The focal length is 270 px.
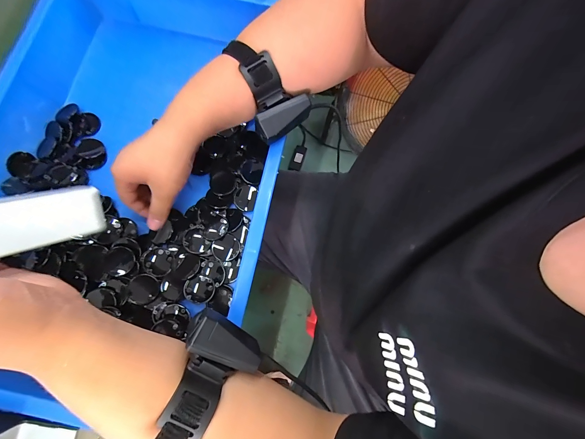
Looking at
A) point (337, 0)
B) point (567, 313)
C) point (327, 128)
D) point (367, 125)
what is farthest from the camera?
point (327, 128)

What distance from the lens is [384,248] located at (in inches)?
10.30

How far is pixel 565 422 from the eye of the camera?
143mm

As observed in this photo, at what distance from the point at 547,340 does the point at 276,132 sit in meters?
0.285

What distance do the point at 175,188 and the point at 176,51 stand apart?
29.8cm

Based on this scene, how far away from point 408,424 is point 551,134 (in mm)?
229

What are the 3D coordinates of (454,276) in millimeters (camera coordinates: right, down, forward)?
(113, 40, 189)

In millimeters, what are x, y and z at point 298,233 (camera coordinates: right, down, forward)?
(11, 27, 517)

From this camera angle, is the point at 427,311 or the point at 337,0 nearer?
the point at 427,311

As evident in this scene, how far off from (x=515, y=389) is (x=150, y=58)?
61.1 cm

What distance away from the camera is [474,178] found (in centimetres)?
18.9

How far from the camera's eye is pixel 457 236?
19.7cm

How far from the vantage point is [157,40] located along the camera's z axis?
461 millimetres

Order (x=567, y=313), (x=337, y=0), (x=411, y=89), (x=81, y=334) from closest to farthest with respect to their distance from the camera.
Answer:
(x=567, y=313), (x=81, y=334), (x=411, y=89), (x=337, y=0)

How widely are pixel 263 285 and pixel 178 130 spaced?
2.888 ft

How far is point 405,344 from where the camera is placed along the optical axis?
0.221 meters

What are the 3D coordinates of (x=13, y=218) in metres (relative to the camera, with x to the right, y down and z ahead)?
(-0.210, 0.000, 0.204)

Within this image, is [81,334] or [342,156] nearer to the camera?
[81,334]

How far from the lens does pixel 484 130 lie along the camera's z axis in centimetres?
18.4

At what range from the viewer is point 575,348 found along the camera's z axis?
0.152 meters

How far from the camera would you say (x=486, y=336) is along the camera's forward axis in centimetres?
16.7

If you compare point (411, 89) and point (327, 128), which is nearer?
point (411, 89)

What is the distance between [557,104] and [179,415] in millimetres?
320
